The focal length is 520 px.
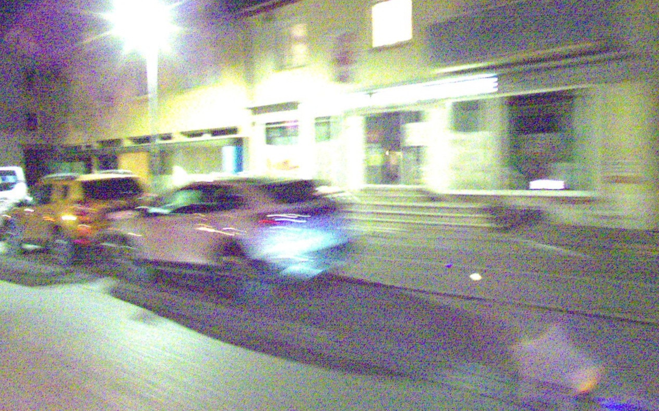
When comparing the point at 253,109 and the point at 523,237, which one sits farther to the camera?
the point at 253,109

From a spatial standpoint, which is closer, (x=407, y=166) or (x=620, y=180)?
(x=620, y=180)

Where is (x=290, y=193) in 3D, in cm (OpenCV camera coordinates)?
(-46, -15, 634)

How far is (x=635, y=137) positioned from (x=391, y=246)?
5.56 metres

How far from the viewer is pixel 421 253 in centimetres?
872

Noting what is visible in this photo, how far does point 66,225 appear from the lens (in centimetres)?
936

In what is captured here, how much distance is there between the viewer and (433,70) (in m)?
13.4

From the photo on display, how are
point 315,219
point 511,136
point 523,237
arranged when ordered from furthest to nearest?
point 511,136 → point 523,237 → point 315,219

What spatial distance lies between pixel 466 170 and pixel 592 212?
2.98 meters

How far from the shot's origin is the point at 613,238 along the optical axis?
9.28m

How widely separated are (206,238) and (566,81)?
847 centimetres

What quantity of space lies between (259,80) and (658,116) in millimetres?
11995

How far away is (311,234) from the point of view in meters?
6.18

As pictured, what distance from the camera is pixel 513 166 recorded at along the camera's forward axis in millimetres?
12171

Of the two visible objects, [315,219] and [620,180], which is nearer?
[315,219]

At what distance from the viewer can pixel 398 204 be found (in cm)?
1284

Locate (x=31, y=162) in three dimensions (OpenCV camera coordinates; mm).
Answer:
(-20909, -2950, 37069)

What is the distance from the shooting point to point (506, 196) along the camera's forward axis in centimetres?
1228

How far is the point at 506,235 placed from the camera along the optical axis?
9894 millimetres

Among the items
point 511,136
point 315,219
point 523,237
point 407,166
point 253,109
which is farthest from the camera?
point 253,109

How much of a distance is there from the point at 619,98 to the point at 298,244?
26.9 ft

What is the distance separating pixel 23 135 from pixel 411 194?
33.0 metres

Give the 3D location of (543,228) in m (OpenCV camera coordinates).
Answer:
(4.40, 0.47, 10.60)
